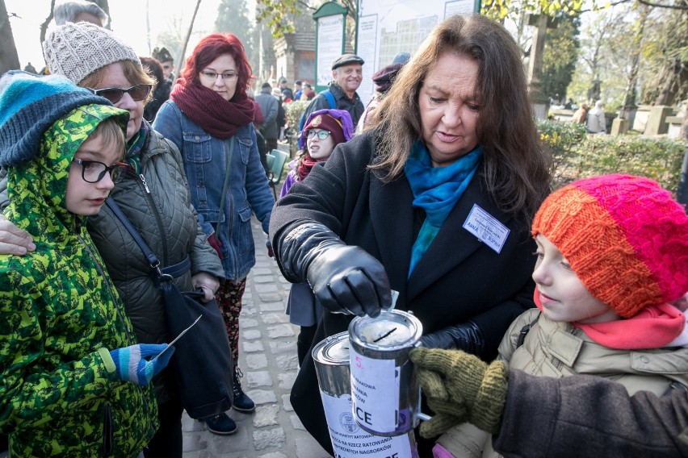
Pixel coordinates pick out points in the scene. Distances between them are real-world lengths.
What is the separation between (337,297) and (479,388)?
1.27 feet

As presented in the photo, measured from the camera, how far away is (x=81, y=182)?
1.45 meters

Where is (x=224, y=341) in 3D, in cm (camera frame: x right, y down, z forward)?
(-55, 52, 209)

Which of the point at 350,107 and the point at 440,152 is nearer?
the point at 440,152

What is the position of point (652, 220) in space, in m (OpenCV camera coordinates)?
(0.75, -0.02, 1.11)

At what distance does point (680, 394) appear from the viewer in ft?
3.28

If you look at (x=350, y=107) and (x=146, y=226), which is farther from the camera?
(x=350, y=107)

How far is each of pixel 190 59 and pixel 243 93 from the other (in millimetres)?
388

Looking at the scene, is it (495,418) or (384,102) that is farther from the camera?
(384,102)

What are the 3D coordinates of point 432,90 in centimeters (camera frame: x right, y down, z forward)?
(31, -48, 158)

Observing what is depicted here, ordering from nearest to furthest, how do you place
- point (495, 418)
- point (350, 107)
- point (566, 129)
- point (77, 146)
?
point (495, 418) < point (77, 146) < point (350, 107) < point (566, 129)

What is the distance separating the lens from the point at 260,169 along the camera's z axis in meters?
3.14

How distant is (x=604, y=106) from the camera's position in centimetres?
3108

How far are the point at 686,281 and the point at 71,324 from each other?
174 cm

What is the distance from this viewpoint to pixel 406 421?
1098 mm

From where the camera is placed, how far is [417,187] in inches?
64.9

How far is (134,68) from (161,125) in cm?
71

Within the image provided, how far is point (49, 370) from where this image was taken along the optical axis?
1390mm

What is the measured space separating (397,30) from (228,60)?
2836 millimetres

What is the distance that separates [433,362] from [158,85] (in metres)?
4.63

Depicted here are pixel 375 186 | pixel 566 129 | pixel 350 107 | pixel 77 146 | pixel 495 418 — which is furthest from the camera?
pixel 566 129

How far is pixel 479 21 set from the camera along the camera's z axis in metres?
1.58

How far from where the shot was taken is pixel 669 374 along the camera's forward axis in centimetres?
107
